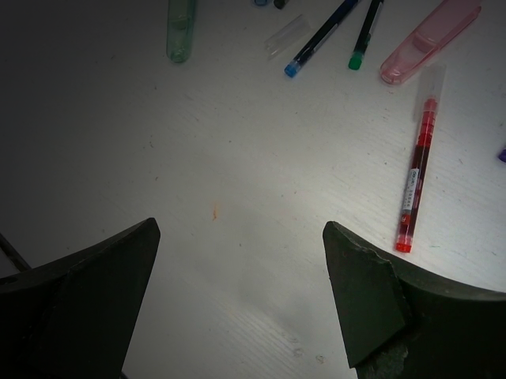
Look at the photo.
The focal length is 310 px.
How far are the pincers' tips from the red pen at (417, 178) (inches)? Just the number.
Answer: 5.4
